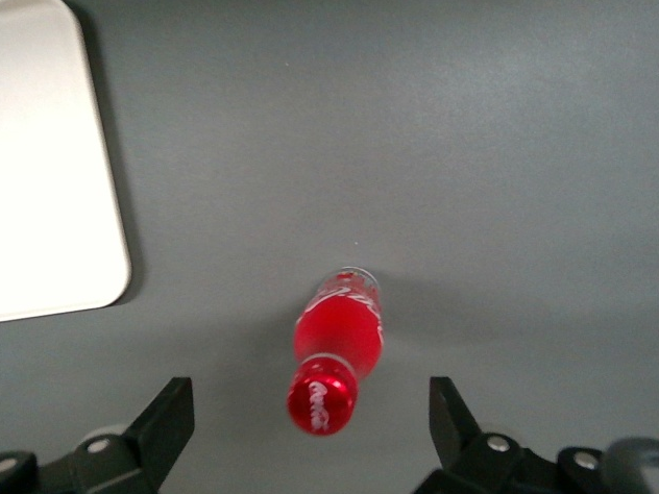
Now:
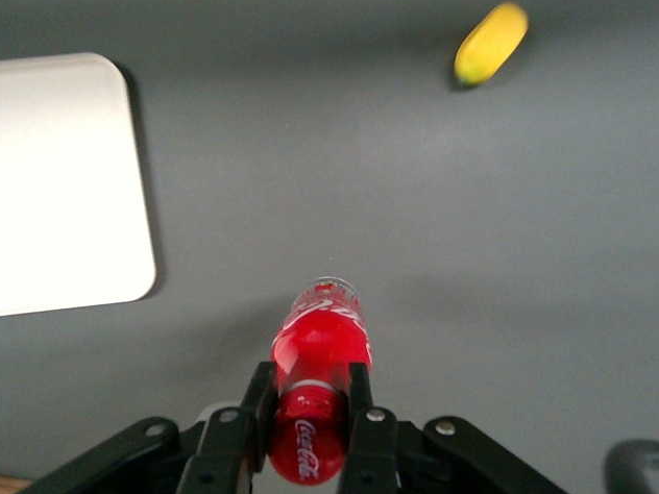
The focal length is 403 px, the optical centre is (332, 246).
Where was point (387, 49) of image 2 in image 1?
out of view
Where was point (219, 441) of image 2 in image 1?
on the gripper
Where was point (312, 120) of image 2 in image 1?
[321, 53]
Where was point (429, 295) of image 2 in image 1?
[497, 290]
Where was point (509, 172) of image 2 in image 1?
[615, 105]
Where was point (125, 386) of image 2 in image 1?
[103, 413]
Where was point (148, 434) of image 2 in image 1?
on the gripper
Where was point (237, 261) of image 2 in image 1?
[231, 251]
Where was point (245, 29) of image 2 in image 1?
out of view
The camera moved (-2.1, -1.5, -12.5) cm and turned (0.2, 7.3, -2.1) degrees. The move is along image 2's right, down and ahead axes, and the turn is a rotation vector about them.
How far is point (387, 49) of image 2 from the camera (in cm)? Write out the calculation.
Match in image 1: out of view, so can't triangulate
Estimated depth ≈ 43.7 cm
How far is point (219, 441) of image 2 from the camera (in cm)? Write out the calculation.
Match in image 1: it moves with the camera, so can't triangulate
Estimated depth ≈ 9.9 cm
